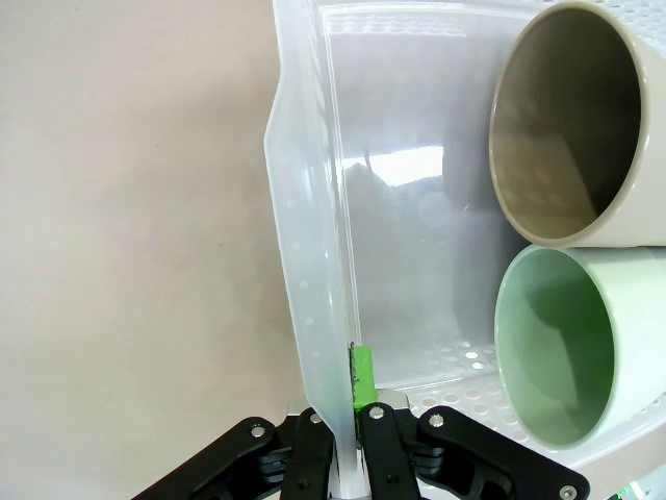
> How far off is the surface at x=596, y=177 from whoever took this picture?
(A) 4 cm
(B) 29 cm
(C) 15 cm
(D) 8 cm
C
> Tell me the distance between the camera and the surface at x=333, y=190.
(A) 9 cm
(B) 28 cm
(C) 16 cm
C
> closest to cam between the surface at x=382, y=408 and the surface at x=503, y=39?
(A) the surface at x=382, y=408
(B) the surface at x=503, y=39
A
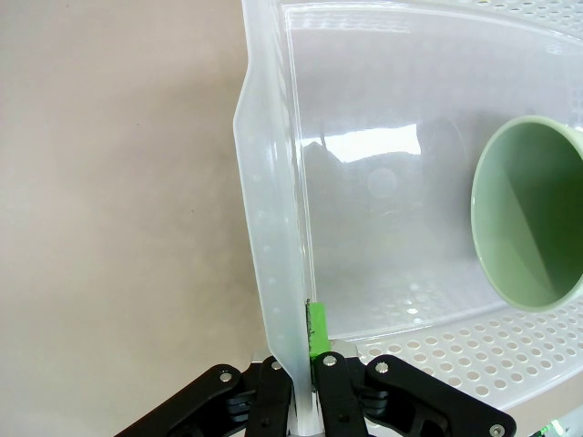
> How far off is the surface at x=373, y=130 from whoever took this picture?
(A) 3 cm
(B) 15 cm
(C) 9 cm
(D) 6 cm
B
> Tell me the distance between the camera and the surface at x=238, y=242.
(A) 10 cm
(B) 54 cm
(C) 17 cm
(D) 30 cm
C
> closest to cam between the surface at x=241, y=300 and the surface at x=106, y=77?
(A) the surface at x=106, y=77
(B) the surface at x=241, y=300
A
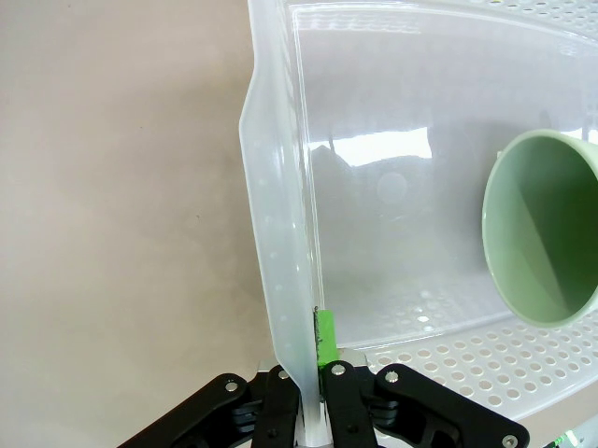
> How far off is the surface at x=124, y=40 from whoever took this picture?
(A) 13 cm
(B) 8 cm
A
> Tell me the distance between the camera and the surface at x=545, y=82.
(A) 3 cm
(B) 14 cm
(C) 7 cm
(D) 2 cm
B
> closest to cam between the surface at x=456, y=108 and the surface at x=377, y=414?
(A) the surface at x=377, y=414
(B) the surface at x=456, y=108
A
